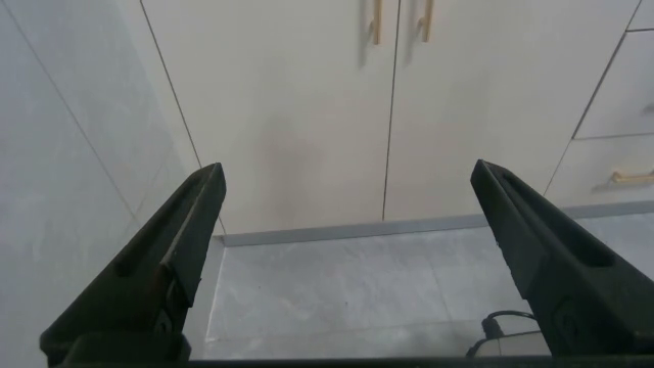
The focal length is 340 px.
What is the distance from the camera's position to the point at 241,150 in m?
0.693

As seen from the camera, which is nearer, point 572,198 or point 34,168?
point 34,168

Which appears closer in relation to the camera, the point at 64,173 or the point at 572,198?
the point at 64,173

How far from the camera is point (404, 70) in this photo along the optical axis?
0.611 m

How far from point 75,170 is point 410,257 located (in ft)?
2.516

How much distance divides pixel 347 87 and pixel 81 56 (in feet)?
1.341

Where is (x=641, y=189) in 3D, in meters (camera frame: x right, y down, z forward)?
(0.839, 0.001, 0.873)

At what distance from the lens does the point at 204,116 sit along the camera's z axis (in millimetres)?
638

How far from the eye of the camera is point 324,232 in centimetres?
95.5

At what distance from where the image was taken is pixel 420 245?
0.941 meters

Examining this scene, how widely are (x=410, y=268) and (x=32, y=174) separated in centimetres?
79.0

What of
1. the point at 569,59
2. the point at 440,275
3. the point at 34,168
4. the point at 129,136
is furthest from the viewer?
the point at 440,275

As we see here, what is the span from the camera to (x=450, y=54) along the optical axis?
60.1 cm

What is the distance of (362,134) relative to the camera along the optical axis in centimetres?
69.2

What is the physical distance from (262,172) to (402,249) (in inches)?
17.88

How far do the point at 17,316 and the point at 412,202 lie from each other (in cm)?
73.1

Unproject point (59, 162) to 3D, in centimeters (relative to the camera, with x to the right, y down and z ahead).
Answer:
(-31.3, -3.2, 39.3)

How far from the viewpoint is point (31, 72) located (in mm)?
364

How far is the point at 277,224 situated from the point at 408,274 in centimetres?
36.3

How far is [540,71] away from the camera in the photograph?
63.4 centimetres

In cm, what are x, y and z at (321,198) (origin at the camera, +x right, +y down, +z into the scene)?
(-0.8, 2.3, 79.8)

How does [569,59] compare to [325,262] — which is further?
[325,262]

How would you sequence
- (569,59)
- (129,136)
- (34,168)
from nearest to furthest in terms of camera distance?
(34,168) < (129,136) < (569,59)
